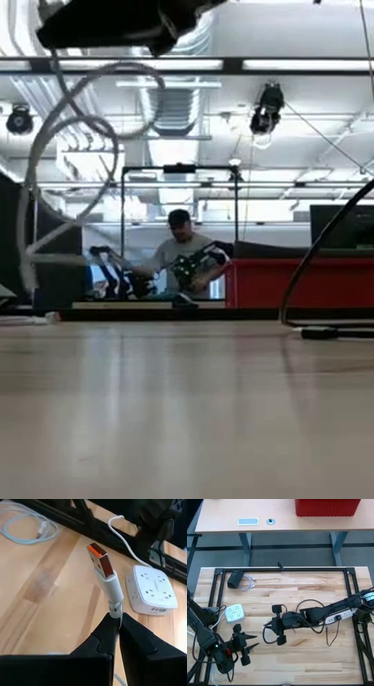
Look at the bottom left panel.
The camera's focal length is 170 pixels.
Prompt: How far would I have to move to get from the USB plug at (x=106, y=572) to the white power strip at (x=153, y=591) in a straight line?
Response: about 0.290 metres

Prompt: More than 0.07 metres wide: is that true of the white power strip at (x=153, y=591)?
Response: yes

